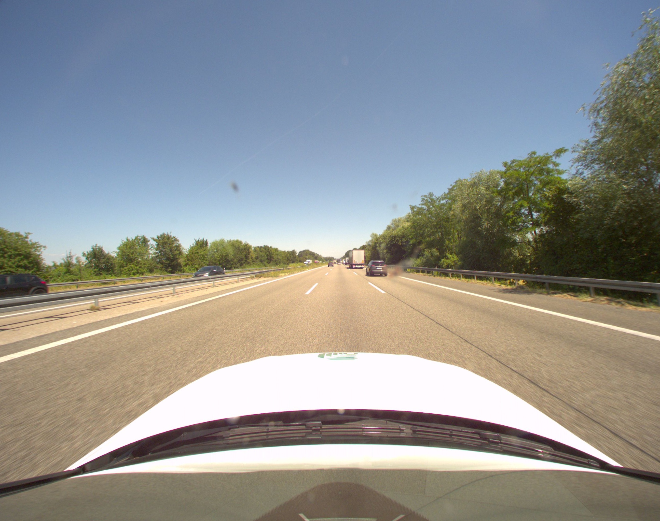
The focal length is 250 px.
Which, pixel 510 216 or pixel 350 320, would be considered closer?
pixel 350 320

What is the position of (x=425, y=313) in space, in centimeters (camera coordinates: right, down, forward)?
(262, 153, 709)

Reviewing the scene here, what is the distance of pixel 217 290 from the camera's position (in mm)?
14007

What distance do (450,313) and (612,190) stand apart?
11.2m

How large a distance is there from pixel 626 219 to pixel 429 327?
12.8m

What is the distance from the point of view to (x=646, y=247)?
10749mm

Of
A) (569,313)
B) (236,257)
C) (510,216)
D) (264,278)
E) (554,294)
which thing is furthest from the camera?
(236,257)

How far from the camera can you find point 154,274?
124ft

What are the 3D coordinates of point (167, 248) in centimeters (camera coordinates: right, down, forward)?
(-2879, -176, 4258)

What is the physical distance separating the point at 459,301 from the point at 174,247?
47.9m

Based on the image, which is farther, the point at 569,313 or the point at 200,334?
the point at 569,313

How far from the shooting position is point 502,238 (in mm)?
19483

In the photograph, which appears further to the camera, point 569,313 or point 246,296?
point 246,296

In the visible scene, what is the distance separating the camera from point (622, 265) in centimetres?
1152

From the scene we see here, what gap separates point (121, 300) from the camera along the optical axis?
36.6 feet

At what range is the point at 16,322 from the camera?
22.7 feet

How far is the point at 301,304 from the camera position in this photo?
29.2 ft

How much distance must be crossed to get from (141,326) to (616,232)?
19271 mm

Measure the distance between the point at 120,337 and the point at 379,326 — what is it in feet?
18.2

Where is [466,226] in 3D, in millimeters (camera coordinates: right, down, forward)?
(11890, -2899, 22210)

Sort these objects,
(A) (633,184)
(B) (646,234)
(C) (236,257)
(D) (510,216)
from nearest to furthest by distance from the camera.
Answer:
(B) (646,234), (A) (633,184), (D) (510,216), (C) (236,257)

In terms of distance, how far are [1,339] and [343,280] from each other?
1629 centimetres

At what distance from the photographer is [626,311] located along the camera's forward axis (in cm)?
695
